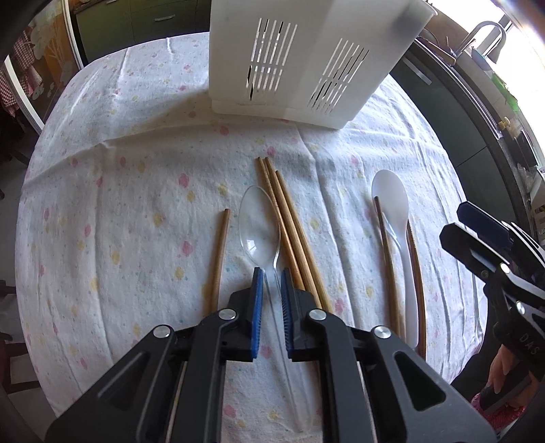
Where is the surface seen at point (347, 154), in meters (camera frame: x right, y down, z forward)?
(0.070, -0.063, 0.174)

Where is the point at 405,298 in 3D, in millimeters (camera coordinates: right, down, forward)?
(118, 66, 148)

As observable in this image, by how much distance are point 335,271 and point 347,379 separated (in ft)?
0.337

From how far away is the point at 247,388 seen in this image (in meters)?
0.105

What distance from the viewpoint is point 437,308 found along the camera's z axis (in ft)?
0.505

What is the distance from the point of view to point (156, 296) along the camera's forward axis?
0.113 metres

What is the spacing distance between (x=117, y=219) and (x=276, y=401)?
168 millimetres

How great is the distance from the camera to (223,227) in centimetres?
13.5

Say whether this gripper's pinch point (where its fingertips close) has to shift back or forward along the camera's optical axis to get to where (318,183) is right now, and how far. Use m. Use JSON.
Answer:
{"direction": "forward", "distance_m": 0.031}

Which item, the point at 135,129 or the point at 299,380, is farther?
the point at 135,129

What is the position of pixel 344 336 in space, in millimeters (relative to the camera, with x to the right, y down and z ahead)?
(26, 40, 63)

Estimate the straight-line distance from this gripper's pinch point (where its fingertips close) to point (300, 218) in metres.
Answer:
0.048

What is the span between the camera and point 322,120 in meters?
0.175

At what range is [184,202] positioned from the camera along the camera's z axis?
5.32 inches

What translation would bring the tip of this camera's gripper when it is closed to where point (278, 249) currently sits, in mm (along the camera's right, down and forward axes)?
(5, -17, 9)

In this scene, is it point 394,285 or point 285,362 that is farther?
point 394,285

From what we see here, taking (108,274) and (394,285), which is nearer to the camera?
(108,274)

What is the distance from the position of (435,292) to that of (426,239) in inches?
2.29

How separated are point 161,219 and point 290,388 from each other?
0.145 metres

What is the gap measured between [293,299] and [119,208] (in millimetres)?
131

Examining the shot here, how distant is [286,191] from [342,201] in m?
0.048

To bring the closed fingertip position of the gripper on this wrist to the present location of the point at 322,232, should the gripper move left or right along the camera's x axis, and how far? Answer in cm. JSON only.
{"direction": "right", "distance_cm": 3.8}

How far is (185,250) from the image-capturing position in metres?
0.126

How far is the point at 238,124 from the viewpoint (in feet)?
0.537

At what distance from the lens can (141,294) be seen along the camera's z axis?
0.363 feet
